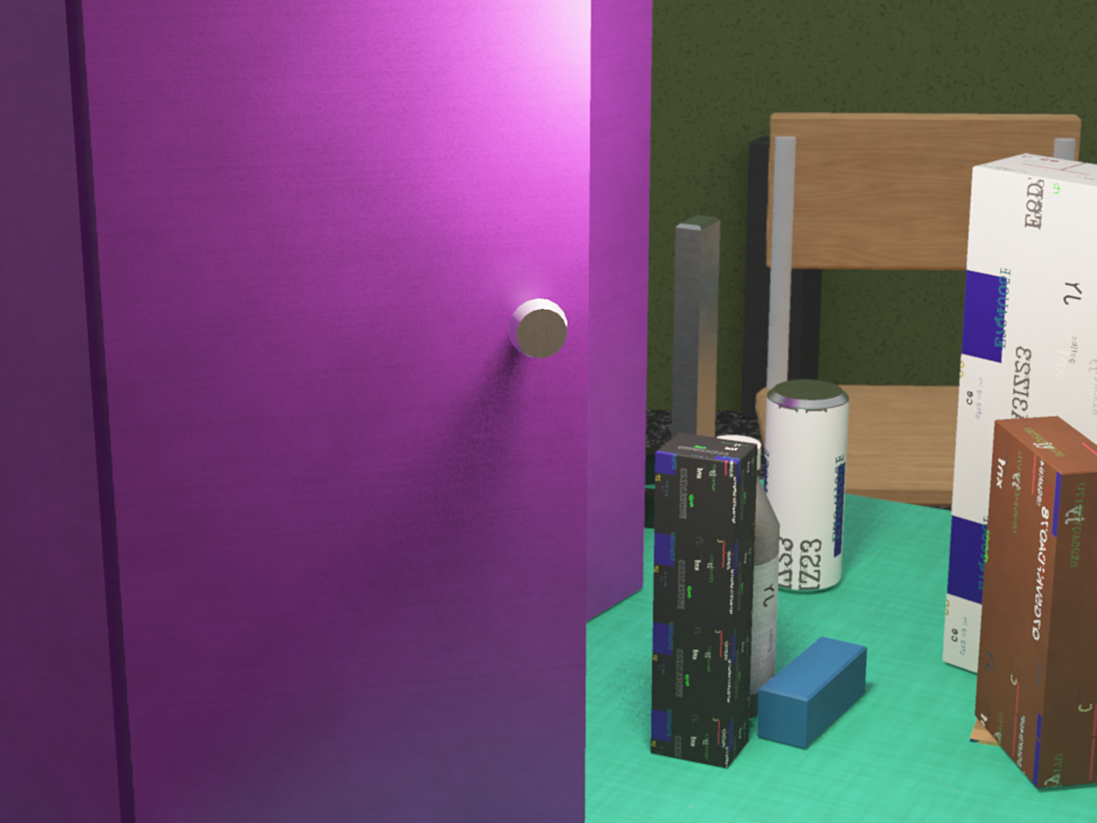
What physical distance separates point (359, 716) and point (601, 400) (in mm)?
342

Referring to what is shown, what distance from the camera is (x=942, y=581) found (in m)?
1.444

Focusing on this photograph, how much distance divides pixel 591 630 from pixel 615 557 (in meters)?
0.053

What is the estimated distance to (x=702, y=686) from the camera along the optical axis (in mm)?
1179

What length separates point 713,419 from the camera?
104.37 inches

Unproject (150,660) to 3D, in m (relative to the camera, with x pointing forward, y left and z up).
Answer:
(1.030, 0.190, -0.119)

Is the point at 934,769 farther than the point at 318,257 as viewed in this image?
Yes

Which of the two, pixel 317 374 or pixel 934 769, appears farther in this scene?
pixel 934 769

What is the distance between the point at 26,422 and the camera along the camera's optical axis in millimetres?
1025

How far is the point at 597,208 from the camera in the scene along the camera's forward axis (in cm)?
129.8

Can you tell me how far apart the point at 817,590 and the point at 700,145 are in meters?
2.947

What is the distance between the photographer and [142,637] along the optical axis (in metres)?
1.025

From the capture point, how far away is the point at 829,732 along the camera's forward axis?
1.232 m

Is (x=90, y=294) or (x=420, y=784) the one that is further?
(x=420, y=784)

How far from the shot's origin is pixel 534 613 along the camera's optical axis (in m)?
1.068

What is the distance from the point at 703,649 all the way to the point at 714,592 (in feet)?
0.115

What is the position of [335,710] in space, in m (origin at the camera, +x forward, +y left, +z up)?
(1.059, 0.105, -0.146)
